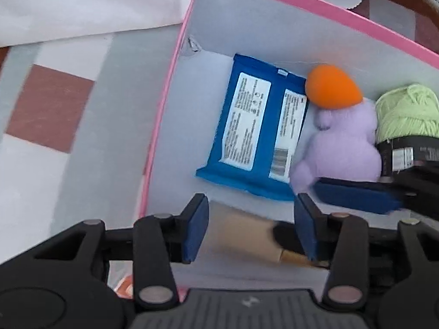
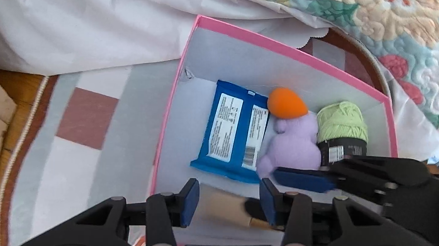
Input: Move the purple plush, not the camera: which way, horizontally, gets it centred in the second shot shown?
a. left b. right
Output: a.
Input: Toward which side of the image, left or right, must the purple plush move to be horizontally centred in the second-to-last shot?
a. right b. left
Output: b.
